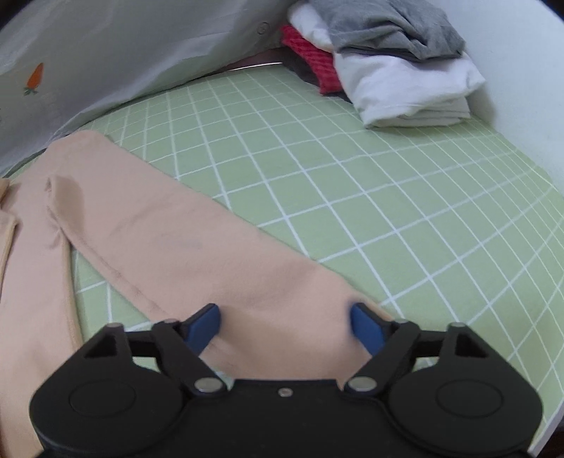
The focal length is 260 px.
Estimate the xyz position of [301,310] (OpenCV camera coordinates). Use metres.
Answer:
(0.008, 0.037, 0.144)

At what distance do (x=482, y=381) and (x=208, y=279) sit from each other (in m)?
0.149

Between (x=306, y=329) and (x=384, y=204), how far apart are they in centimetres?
13.6

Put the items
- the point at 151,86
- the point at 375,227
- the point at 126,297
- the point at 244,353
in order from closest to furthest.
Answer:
the point at 244,353 → the point at 126,297 → the point at 375,227 → the point at 151,86

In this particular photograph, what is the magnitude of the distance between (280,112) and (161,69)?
0.259 m

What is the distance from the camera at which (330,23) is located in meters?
0.262

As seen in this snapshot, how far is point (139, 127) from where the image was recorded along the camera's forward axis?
0.314m

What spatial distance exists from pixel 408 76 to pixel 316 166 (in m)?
0.174

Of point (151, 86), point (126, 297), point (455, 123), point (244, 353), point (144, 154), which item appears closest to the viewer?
point (244, 353)

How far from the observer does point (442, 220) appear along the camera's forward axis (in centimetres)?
20.9

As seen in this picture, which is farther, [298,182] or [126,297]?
[298,182]

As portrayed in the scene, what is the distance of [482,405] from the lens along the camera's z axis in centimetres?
3.9

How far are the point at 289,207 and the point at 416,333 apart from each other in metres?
0.154

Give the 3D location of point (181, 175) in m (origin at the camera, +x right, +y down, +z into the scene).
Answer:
(-0.108, -0.070, 0.243)

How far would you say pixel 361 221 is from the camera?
8.14 inches

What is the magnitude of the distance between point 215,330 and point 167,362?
65mm

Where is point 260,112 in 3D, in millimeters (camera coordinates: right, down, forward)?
(-37, -174, 316)

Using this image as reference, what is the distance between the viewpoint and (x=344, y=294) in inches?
5.81

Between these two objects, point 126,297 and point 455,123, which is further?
point 455,123

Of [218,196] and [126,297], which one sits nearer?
[126,297]

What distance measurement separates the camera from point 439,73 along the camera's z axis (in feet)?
0.862

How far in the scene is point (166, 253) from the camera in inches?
7.27

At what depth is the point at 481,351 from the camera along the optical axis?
63 mm
